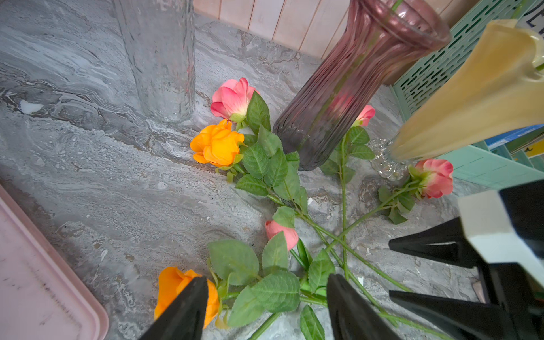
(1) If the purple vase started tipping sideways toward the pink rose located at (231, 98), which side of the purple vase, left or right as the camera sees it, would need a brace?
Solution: Left
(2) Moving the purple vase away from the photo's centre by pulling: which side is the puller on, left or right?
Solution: Right
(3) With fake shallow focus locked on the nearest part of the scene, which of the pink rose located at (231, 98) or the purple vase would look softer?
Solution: The pink rose
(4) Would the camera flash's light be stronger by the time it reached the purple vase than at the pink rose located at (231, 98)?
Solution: Yes
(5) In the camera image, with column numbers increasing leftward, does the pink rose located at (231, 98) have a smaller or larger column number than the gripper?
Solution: Larger
